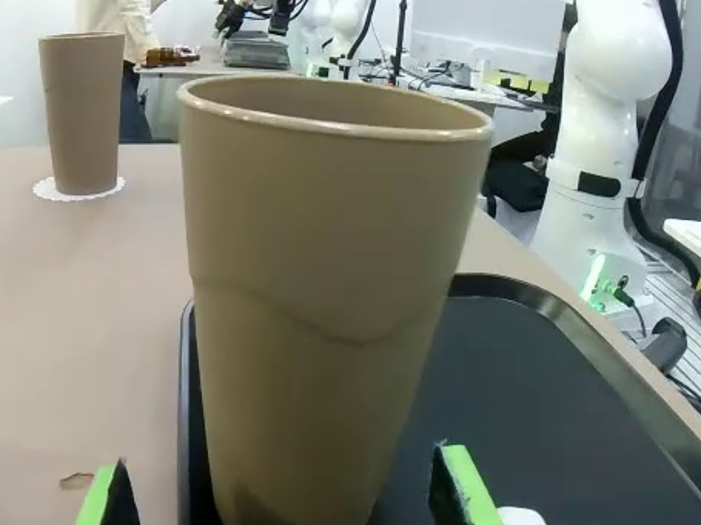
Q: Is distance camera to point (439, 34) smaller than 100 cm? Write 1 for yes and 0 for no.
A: 0
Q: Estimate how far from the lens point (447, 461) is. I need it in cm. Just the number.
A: 12.6
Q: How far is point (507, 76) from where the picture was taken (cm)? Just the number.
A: 213.3
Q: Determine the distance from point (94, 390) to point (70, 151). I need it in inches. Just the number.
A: 12.0
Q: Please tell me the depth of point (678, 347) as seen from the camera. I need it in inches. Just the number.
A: 23.0
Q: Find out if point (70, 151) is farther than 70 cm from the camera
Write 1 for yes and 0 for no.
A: 0
